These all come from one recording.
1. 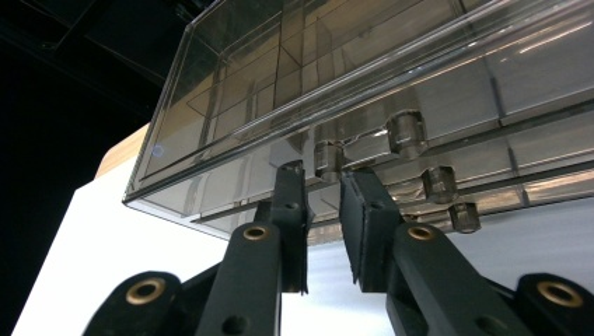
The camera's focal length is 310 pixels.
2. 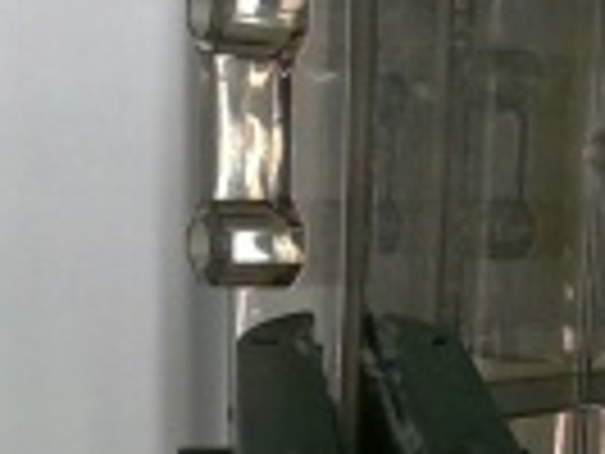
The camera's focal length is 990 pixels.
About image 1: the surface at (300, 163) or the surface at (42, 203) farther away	The surface at (42, 203).
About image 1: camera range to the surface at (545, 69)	7.0 centimeters.
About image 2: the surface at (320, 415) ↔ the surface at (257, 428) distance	0.7 centimeters.
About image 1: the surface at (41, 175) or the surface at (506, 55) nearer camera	The surface at (506, 55).
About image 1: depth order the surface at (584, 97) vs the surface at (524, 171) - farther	The surface at (524, 171).
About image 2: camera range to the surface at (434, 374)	9.3 centimeters.
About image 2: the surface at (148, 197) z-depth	19.3 centimeters.
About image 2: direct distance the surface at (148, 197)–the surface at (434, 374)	11.0 centimeters.
